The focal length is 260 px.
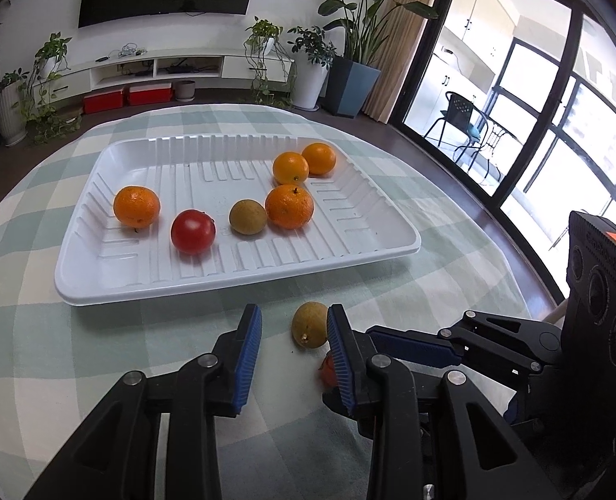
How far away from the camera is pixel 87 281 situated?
0.107 meters

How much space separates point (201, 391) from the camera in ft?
0.199

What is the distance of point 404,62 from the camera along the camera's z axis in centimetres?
167.2

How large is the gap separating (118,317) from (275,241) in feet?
0.407

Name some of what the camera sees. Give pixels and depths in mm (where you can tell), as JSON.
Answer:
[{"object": "pale green-and-cream checked tablecloth", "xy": [53, 355]}, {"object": "small round brownish-green fruit", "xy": [309, 324], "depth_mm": 133}, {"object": "ribbed white plastic tray", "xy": [235, 276], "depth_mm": 126}]

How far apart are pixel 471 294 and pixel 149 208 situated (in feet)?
0.966

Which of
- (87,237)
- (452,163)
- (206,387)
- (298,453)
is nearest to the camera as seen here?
(206,387)

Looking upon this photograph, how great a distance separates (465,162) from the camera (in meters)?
2.146

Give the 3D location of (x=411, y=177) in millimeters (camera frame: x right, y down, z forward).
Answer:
(161, -112, 363)

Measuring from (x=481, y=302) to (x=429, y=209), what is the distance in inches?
5.56

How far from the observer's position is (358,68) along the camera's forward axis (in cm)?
158.1

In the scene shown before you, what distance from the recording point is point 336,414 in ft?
0.395

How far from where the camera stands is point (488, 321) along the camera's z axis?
11.8cm

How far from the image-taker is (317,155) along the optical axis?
259mm

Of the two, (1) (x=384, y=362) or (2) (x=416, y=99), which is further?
(2) (x=416, y=99)

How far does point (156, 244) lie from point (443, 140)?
9.145ft

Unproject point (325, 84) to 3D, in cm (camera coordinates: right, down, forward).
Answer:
(16.8, -137.7, 181.1)

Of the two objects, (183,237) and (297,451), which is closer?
(297,451)
